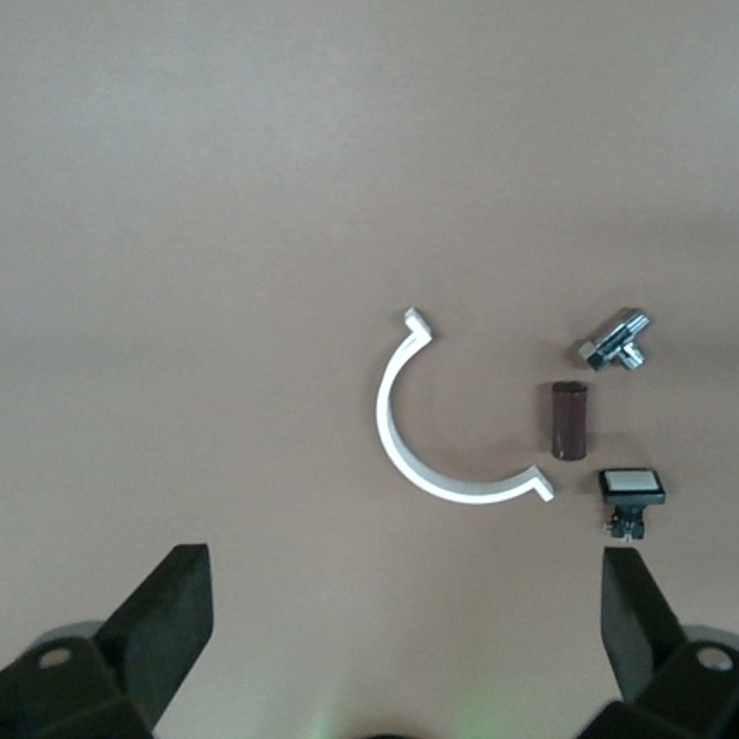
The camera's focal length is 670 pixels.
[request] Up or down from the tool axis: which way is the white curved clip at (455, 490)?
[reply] down
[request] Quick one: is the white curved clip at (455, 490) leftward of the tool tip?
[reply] no
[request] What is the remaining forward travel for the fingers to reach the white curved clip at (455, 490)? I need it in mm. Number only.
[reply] 404
